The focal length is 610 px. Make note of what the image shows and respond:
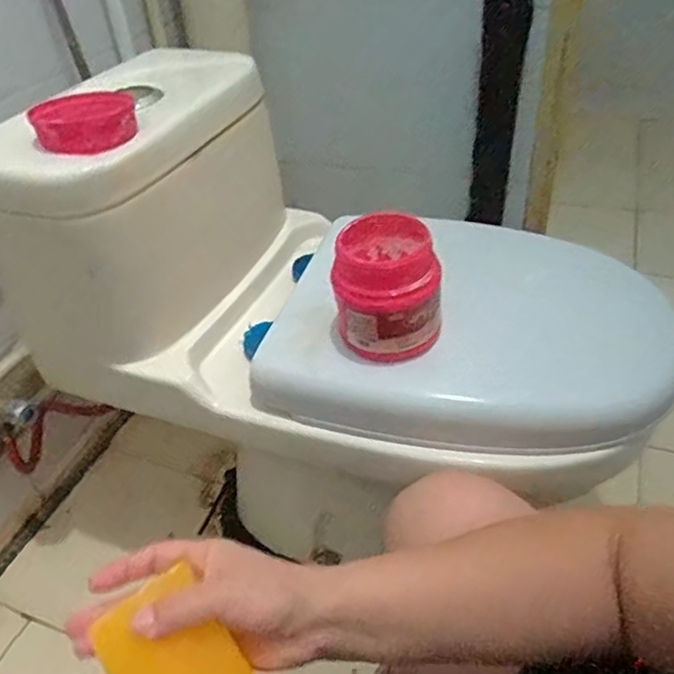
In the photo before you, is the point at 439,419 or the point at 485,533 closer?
the point at 485,533

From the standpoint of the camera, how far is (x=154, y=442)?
1066mm

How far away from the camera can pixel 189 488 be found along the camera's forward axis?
105.4 cm

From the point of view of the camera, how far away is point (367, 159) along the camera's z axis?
141.9 cm

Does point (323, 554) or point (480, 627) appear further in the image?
point (323, 554)

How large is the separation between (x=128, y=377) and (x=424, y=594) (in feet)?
1.327

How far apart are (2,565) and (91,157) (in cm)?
72.2

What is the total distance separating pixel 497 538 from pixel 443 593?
2.04 inches

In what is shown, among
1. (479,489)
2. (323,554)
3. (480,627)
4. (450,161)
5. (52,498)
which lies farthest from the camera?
(450,161)

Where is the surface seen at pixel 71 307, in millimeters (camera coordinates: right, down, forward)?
(-274, -31, 630)

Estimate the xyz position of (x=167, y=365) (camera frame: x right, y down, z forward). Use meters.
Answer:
(-0.178, 0.030, 0.644)

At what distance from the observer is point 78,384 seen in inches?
27.62

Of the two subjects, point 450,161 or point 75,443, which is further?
point 450,161

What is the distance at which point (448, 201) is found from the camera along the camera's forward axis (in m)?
1.401

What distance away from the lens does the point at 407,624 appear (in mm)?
378

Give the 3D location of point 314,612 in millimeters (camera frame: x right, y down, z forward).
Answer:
(-13, 166, 369)

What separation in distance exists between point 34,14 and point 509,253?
733mm

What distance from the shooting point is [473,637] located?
38.0cm

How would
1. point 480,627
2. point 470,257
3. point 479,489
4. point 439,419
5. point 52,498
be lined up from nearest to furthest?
point 480,627, point 479,489, point 439,419, point 470,257, point 52,498

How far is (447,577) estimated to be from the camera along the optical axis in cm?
38.8

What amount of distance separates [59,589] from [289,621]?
719 millimetres

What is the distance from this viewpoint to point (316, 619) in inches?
14.48

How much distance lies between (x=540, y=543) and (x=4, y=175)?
54.2 cm
